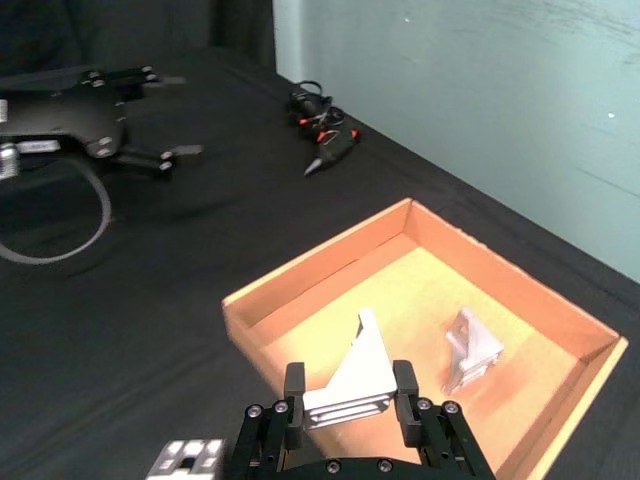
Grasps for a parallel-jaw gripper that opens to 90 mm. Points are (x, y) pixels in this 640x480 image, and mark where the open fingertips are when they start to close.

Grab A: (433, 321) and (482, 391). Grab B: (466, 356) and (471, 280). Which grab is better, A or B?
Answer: A

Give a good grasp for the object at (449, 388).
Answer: [[421, 362], [516, 368]]

